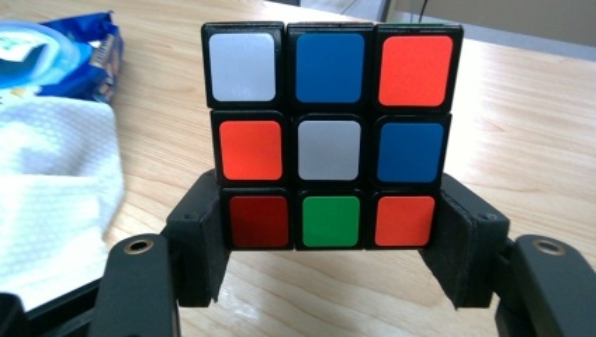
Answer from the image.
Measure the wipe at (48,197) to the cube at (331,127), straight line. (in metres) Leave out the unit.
0.156
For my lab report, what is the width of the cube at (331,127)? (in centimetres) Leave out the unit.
1.5
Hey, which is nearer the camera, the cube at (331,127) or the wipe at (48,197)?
cube
